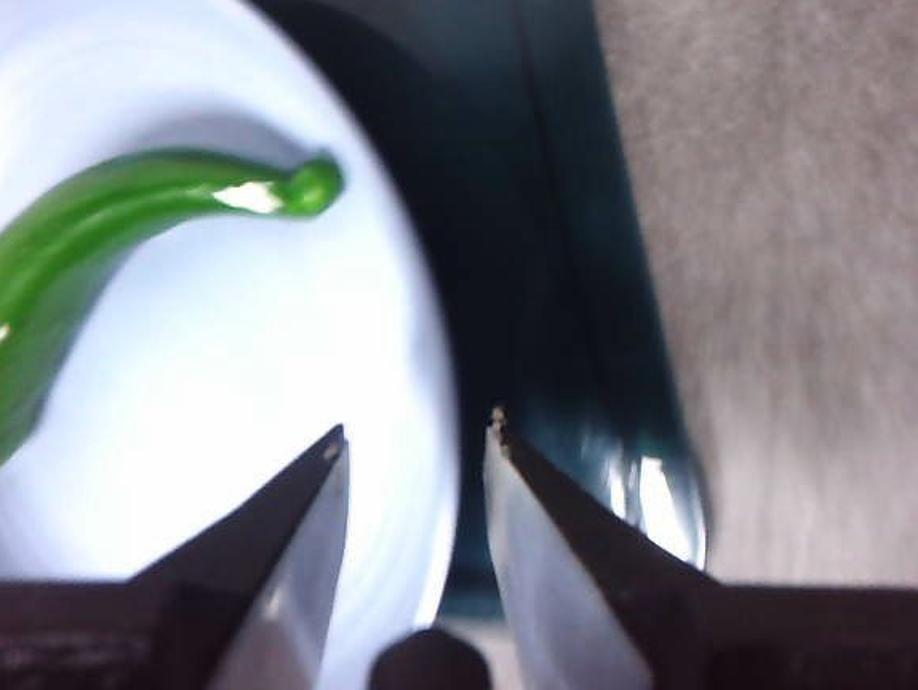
- Advance the TCP 3 cm along its approach direction: would it remain short of the pepper at pixel [104, 264]?
(A) No
(B) Yes
- (B)
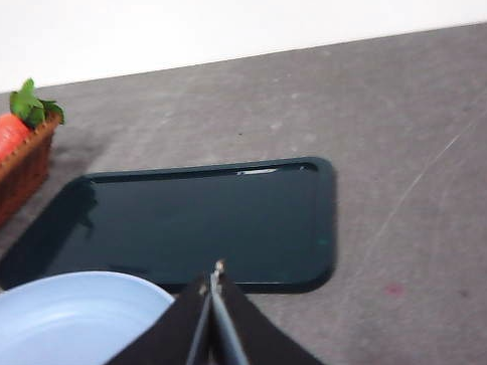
- Advance the TCP 10 cm along its approach direction: would it remain short of the blue plate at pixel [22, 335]?
(A) No
(B) Yes
- (B)
